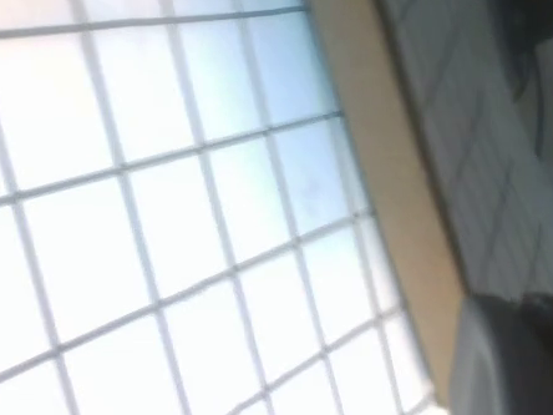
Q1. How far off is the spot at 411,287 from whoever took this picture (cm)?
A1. 35

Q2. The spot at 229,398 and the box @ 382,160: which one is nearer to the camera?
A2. spot at 229,398

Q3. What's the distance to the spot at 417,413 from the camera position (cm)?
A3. 36

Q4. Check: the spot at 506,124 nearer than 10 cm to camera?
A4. no

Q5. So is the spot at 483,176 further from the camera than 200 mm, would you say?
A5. yes

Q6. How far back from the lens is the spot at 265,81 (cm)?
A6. 31

